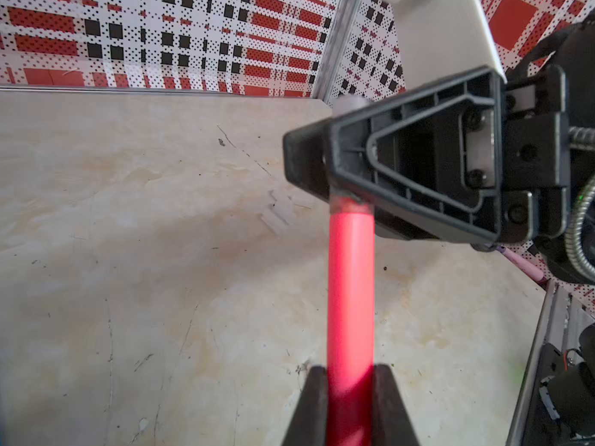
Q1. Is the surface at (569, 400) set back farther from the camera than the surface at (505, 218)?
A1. yes

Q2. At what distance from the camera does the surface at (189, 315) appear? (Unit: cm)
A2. 30.1

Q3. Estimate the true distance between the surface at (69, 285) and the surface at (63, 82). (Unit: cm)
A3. 40.5

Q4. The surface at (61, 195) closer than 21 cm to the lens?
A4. no

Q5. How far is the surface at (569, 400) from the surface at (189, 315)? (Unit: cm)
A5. 42.7

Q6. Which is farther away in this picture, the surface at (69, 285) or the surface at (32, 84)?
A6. surface at (32, 84)

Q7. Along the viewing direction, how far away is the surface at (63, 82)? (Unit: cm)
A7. 54.2

